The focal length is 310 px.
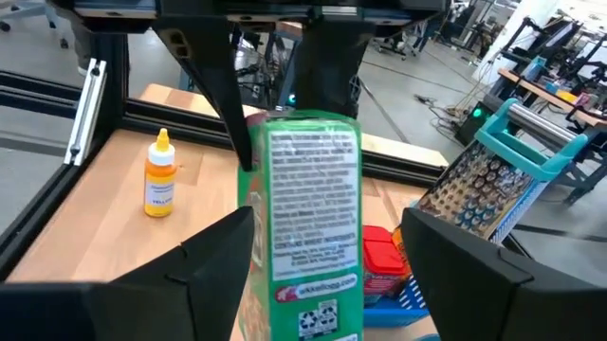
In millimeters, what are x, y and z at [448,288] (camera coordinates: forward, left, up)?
(78, -37, -30)

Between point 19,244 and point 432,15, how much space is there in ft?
1.348

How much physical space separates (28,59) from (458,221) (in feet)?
9.244

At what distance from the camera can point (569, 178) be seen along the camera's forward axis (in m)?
2.930

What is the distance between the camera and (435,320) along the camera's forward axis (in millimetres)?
86

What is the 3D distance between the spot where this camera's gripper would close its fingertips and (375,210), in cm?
45.5

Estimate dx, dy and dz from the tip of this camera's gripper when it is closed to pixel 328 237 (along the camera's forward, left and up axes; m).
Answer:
(0.014, 0.000, -0.009)

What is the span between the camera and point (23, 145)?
1496 mm

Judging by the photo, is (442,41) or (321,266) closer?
(321,266)

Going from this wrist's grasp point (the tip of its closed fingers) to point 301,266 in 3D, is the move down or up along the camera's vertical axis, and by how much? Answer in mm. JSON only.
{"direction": "down", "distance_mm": 19}

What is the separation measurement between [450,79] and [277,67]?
3.613 m

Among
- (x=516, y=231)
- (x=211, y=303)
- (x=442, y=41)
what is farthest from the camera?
(x=442, y=41)

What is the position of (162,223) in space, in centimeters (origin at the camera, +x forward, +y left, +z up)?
(38.3, 17.3, -6.7)

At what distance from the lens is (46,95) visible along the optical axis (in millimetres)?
503

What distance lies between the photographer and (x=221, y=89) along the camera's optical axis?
5.83 inches

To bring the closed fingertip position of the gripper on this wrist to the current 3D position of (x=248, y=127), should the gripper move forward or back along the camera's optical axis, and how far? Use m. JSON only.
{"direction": "forward", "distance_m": 0.040}

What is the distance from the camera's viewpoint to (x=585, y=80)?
296.2 cm

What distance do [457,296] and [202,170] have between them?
456mm

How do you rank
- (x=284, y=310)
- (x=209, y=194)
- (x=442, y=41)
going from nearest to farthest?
(x=284, y=310), (x=209, y=194), (x=442, y=41)

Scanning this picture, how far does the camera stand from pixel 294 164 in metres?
0.116

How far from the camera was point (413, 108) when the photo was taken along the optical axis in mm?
3827

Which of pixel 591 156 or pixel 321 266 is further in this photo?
pixel 591 156

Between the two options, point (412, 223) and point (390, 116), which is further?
point (390, 116)

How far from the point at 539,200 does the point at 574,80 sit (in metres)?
1.244

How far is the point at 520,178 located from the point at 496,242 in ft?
0.403

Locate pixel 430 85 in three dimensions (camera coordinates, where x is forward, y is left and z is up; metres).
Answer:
(4.805, -2.004, 1.308)

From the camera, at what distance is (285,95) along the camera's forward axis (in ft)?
6.483
